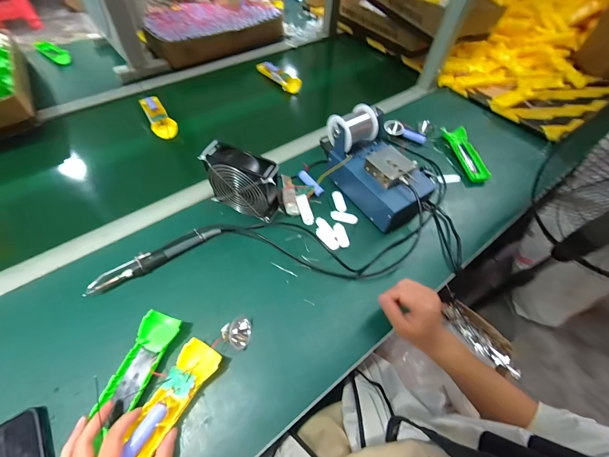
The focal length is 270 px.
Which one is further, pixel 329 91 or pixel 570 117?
pixel 329 91

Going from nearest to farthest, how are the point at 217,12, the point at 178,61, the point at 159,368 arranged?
the point at 159,368, the point at 178,61, the point at 217,12

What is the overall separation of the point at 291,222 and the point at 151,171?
0.57 metres

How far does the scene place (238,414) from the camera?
1.137 ft

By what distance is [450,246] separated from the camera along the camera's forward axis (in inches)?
19.25

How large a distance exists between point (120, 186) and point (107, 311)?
506 millimetres

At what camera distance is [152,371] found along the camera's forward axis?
345 mm

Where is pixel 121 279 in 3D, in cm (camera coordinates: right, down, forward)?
(-28.9, 8.1, 42.5)

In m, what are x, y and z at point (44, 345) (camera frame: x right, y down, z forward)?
(-0.374, 0.169, 0.387)

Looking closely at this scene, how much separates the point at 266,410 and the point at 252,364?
2.37 inches

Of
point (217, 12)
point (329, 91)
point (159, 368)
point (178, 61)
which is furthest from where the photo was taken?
point (329, 91)

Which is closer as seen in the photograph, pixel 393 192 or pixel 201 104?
pixel 393 192

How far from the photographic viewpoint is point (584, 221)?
0.44m

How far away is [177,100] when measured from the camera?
789mm

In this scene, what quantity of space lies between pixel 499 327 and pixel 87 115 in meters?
1.61

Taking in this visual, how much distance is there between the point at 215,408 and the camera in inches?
13.65

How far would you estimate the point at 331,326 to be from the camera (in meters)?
0.45

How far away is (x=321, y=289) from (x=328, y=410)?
0.602 feet

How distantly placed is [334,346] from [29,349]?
0.44 meters

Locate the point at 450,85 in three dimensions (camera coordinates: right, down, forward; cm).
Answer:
(42.2, -41.0, 77.5)

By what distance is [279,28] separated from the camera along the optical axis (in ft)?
2.96

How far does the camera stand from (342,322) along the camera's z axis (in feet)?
1.45

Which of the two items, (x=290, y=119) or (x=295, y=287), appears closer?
(x=295, y=287)
